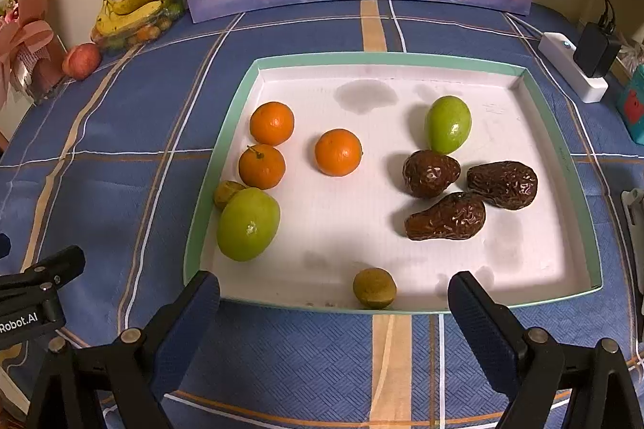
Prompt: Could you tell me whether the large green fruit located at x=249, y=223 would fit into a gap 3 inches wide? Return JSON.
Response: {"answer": true}

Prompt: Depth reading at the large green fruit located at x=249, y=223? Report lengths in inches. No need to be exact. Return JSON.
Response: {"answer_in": 7}

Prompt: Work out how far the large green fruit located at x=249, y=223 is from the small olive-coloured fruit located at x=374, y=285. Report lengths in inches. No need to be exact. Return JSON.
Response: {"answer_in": 3}

